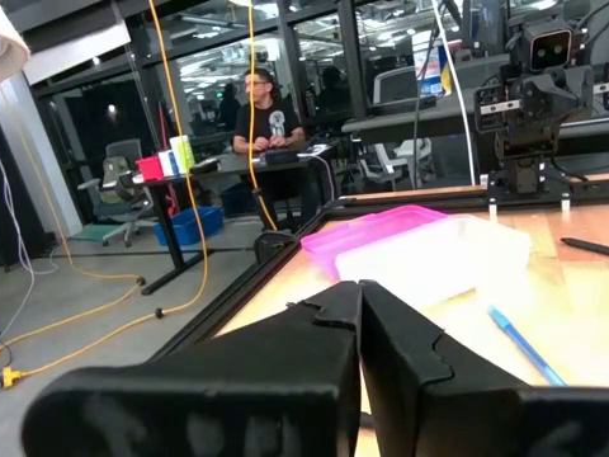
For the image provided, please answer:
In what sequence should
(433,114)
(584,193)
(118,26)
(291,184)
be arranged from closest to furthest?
(584,193) < (433,114) < (291,184) < (118,26)

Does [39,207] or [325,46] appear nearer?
[325,46]

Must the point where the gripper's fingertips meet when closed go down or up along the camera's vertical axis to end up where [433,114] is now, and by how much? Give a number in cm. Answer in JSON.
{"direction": "up", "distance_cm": 29.9}

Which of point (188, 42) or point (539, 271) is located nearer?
point (539, 271)

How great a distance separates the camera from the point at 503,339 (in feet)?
1.25

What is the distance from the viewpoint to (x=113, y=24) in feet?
12.01

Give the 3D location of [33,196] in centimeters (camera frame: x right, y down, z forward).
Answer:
(-276.9, -33.0, 421.0)

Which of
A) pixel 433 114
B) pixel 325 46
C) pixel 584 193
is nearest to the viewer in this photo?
pixel 584 193

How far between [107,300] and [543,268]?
2.83 metres

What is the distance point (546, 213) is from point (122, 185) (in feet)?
7.76

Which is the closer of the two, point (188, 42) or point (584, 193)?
point (584, 193)

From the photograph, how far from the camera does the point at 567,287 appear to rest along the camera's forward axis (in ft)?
1.44

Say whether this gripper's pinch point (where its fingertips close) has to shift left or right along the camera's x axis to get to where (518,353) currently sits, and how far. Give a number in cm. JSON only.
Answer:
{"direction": "right", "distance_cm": 17.8}

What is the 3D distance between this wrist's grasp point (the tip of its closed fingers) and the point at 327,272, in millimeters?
475

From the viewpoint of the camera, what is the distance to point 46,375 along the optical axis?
2.05m

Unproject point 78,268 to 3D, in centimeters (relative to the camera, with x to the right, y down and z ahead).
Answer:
(-194.7, 34.5, 353.9)

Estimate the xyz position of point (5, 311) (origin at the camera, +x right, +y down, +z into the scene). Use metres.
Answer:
(-2.134, 0.595, 2.930)

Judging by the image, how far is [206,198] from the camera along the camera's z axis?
3.73 m

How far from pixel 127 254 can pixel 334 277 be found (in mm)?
3464

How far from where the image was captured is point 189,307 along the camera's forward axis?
2394 mm

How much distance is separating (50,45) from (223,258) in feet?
9.08

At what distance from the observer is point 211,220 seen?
3595 mm

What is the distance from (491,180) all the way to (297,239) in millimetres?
379

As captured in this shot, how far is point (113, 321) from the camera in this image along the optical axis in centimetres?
245.4

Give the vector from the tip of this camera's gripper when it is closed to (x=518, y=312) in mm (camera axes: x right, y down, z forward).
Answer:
(208, 66, 306)

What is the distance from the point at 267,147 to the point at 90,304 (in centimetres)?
162.8

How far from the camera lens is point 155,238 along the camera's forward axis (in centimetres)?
391.8
